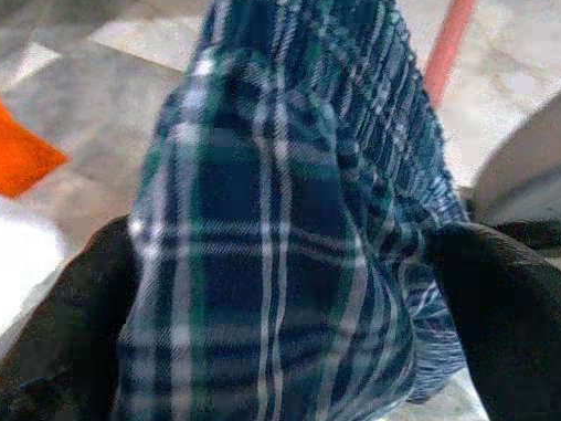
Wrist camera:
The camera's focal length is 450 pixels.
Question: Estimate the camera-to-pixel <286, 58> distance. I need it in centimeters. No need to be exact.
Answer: 8

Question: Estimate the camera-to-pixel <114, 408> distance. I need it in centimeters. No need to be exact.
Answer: 6

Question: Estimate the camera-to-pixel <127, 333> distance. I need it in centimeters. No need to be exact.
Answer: 6

